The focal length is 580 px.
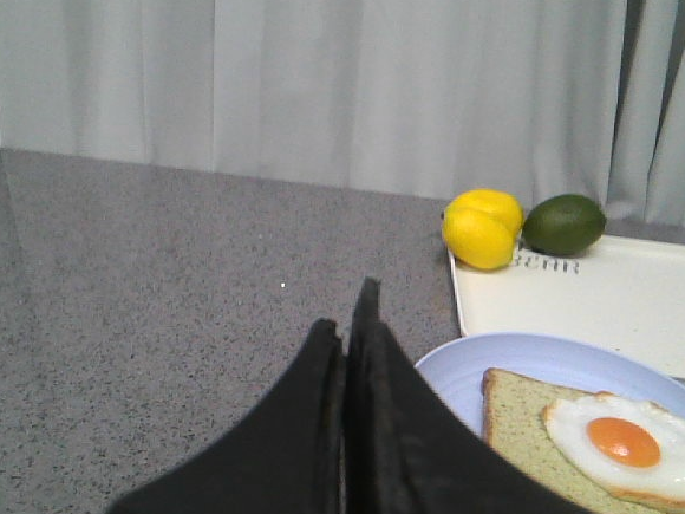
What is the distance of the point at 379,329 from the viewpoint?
0.372 ft

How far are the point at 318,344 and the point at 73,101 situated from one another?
766 millimetres

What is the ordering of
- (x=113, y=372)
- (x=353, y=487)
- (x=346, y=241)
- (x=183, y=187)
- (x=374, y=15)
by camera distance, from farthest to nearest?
1. (x=183, y=187)
2. (x=374, y=15)
3. (x=346, y=241)
4. (x=113, y=372)
5. (x=353, y=487)

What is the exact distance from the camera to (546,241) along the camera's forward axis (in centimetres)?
62.4

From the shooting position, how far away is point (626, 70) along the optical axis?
0.689m

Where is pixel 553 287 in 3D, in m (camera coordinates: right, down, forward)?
(0.211, 0.031, 0.577)

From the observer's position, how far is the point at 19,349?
0.428 metres

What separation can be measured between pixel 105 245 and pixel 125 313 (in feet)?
0.425

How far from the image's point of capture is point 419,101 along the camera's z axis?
72.9 cm

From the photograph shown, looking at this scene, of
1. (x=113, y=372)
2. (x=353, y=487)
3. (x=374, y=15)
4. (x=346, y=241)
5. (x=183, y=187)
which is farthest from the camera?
(x=183, y=187)

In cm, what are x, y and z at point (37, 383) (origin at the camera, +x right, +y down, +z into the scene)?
(-20.3, 8.4, 39.9)

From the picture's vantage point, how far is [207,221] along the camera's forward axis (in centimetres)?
64.9

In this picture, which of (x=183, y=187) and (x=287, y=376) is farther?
(x=183, y=187)

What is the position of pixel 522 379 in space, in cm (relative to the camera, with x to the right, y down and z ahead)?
(12.5, 8.5, 40.5)

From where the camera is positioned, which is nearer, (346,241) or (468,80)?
(346,241)

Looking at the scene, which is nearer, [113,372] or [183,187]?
[113,372]

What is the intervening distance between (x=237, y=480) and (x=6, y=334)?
0.448 m

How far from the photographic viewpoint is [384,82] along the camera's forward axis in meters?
0.721

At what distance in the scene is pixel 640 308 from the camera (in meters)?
0.554

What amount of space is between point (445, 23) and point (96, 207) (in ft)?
1.503

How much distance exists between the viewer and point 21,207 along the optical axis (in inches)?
25.13

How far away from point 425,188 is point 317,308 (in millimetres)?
337

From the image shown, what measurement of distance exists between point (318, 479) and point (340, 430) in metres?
0.037
